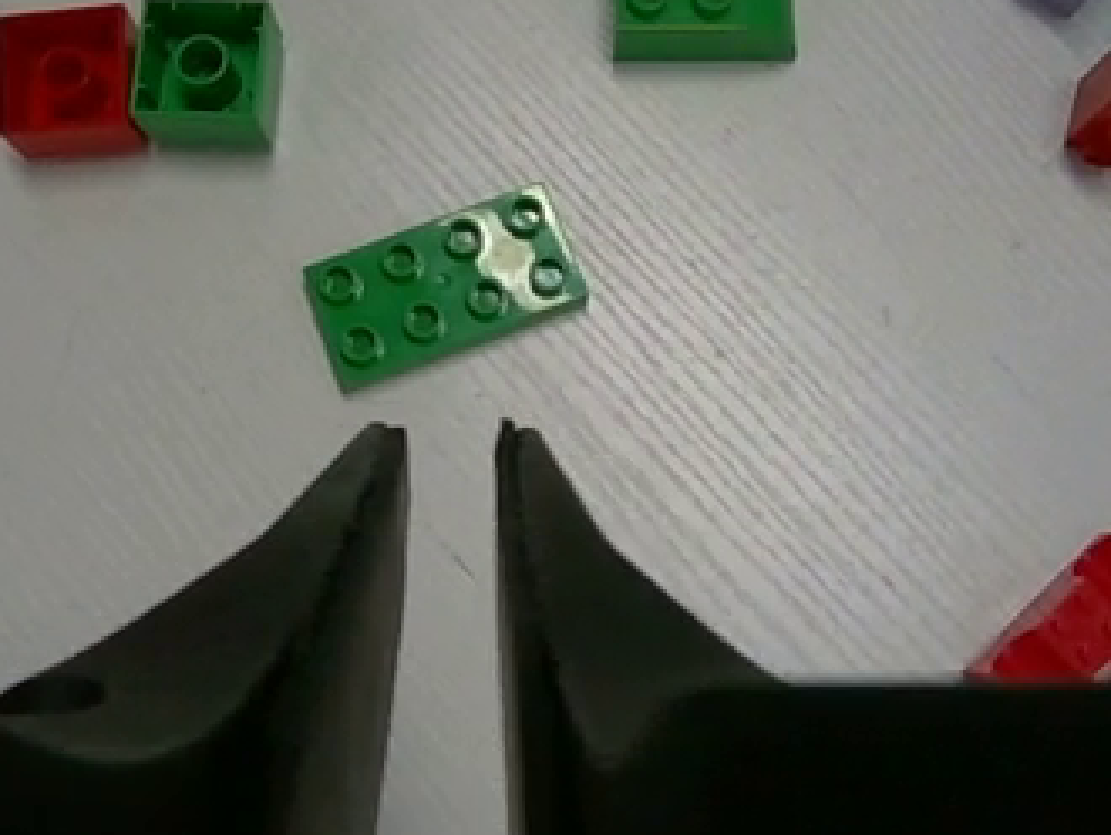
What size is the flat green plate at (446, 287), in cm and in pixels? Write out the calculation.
Actual span ≈ 6.3 cm
Opposite edges: (321, 332), (564, 243)
Span in pixels = sqrt((564 - 321)^2 + (332 - 243)^2) = 259 px
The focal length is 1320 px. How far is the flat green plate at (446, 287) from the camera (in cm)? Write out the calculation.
Distance from the camera = focal length * actual span / span in pixels = 1320 * 6.3 / 259 = 32.1 cm
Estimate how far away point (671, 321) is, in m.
0.327
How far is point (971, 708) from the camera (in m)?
0.034
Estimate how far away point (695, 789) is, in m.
0.033
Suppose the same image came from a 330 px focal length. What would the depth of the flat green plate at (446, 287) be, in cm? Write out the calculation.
Distance from the camera = focal length * actual span / span in pixels = 330 * 6.3 / 259 = 8.0 cm
